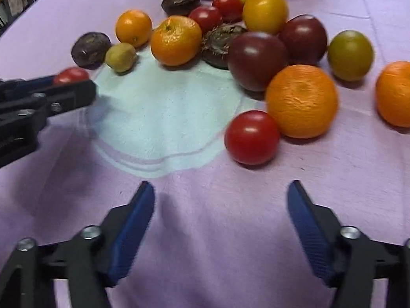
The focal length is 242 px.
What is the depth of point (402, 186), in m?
0.11
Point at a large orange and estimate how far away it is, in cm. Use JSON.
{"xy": [302, 100], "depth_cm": 12.5}
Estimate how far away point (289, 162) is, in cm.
13.7
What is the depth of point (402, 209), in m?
0.11
